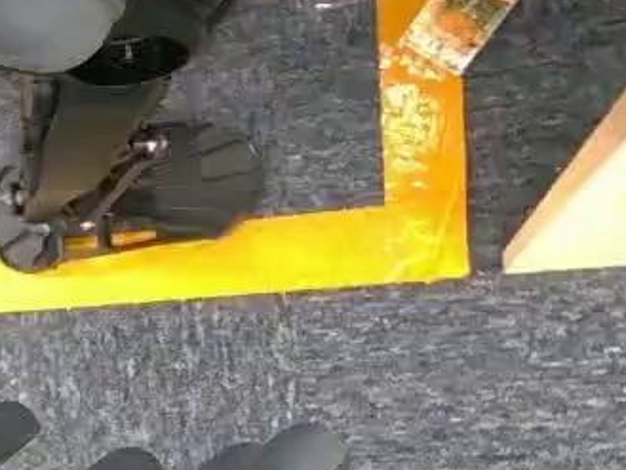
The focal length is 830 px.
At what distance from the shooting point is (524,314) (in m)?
0.628

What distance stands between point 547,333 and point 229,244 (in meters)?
0.237

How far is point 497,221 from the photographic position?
25.18 inches

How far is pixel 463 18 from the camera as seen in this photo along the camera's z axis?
66.2 centimetres

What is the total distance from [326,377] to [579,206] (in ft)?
0.986

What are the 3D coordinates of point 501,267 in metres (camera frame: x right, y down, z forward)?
(0.130, 0.024, 0.634)

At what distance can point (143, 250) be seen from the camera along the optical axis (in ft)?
2.185

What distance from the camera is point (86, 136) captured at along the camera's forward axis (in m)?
0.392

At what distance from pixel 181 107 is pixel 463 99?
8.57 inches

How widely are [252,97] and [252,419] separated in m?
0.255

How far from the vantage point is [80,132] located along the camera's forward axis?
1.267 ft

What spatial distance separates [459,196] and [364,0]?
0.171 m

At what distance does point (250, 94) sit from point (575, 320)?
0.958ft

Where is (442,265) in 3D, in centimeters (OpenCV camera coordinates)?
(9.0, 2.3, 63.9)

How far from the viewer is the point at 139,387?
0.651 metres

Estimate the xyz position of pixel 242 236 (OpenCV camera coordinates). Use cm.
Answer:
(-5.8, 0.2, 65.9)

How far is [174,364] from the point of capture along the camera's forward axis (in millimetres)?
651

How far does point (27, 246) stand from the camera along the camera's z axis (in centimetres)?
66.2
